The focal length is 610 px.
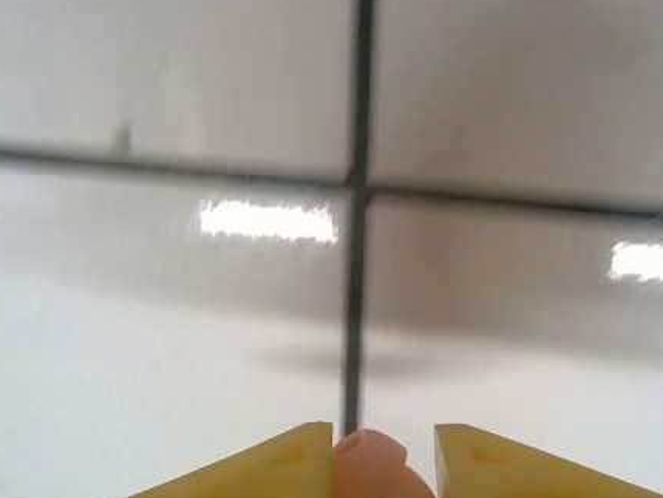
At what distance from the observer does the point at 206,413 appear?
0.460 ft

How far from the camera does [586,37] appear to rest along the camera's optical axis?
9.1cm

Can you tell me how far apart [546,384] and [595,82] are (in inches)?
2.31

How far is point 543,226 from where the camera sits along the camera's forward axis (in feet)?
0.344

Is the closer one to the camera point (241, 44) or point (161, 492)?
point (161, 492)

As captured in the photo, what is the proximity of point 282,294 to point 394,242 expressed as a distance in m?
0.026

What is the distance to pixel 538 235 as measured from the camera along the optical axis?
106 mm

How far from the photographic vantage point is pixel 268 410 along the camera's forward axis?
0.136 m

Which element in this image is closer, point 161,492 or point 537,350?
point 161,492

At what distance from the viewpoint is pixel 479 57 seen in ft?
0.314

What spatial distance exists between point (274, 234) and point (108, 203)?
3.4 centimetres

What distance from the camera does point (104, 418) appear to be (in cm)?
14.8

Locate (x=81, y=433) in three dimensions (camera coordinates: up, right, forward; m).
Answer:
(-0.044, -0.060, 0.152)

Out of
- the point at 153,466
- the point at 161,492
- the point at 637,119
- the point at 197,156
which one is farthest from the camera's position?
the point at 153,466

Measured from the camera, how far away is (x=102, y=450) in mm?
153

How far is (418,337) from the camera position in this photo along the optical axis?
120 mm

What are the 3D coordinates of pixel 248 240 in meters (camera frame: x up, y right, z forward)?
(0.002, -0.016, 0.119)

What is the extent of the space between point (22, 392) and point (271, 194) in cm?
8.4

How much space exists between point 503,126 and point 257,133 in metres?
0.043

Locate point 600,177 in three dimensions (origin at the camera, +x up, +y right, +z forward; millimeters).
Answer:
(12, 45, 99)

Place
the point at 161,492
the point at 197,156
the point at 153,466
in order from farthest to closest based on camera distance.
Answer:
the point at 153,466
the point at 197,156
the point at 161,492

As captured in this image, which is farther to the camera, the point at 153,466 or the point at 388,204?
the point at 153,466

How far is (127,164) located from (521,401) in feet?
0.295
